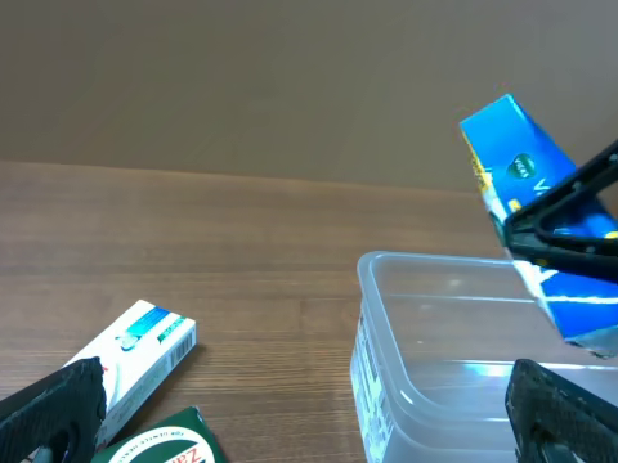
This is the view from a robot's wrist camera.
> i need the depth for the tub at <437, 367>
33.3 cm
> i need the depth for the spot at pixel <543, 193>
17.0 cm
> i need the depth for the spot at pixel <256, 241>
47.3 cm
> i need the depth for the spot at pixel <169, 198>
53.0 cm
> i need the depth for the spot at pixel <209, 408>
28.9 cm
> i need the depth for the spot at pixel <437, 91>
56.0 cm
